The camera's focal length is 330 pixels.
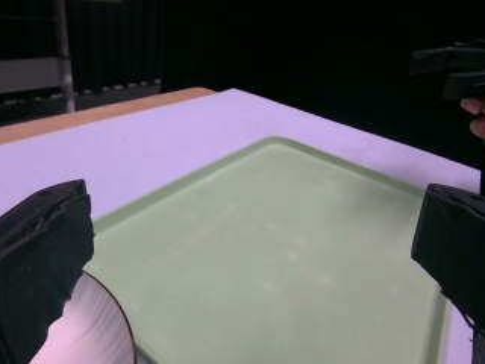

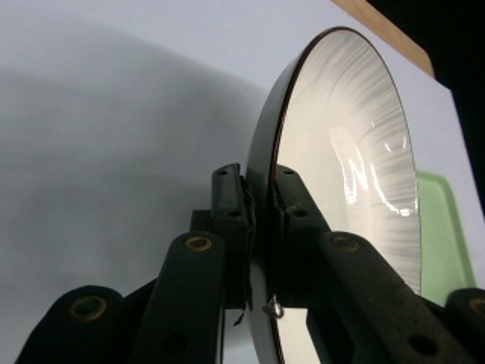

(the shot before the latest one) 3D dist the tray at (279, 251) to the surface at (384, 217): 153 mm
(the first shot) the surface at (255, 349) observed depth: 213 mm
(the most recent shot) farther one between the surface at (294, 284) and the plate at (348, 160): the plate at (348, 160)
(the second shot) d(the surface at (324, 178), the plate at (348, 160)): 23 mm
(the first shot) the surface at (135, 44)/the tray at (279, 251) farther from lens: the surface at (135, 44)
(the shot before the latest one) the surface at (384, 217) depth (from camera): 384 mm
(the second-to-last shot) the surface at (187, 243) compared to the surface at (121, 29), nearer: the surface at (187, 243)
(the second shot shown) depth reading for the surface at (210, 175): 222 mm
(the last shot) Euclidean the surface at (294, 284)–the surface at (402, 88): 529 mm
